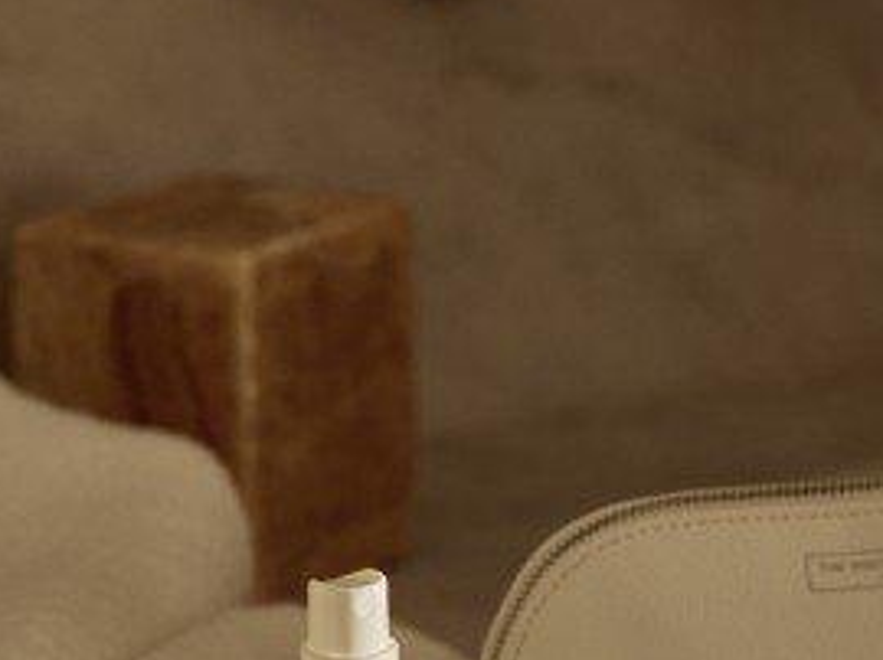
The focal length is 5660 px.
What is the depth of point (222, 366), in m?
1.52
